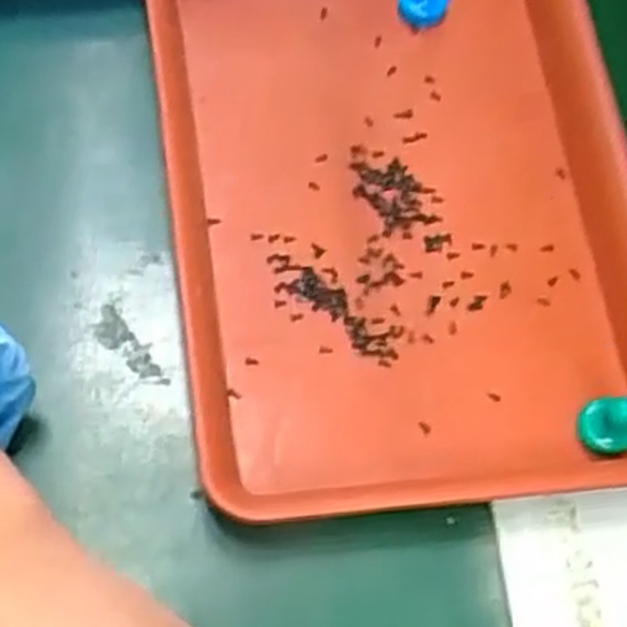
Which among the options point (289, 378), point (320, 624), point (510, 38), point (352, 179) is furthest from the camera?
point (510, 38)

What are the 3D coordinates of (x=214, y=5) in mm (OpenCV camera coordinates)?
(-40, -121, 401)

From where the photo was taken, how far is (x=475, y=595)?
30.8cm

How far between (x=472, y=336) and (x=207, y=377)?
0.300ft

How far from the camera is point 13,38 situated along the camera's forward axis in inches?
15.20

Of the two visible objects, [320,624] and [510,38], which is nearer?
[320,624]

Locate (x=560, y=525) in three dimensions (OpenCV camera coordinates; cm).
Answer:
(7.9, 6.8, 32.1)

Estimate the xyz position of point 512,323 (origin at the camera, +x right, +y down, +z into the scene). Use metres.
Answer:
(0.067, 0.004, 0.348)

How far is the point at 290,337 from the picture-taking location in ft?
1.106

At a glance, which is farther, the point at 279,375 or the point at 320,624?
the point at 279,375

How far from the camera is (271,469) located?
0.314 m

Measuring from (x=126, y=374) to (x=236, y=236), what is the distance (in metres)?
0.065

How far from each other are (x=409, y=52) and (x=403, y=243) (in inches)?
3.34

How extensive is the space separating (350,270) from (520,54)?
0.411 ft

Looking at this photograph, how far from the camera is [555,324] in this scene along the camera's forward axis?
35.3cm

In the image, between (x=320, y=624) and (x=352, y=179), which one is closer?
(x=320, y=624)

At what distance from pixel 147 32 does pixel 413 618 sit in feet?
0.777

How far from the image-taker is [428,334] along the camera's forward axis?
34.2 cm

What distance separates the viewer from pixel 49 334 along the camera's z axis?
1.081 ft

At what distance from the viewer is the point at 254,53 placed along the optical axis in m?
0.384

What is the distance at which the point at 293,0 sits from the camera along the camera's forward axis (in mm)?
402

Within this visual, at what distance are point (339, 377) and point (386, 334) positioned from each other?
0.022 meters

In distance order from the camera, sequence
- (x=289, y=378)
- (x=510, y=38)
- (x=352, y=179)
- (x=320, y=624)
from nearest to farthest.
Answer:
(x=320, y=624) < (x=289, y=378) < (x=352, y=179) < (x=510, y=38)
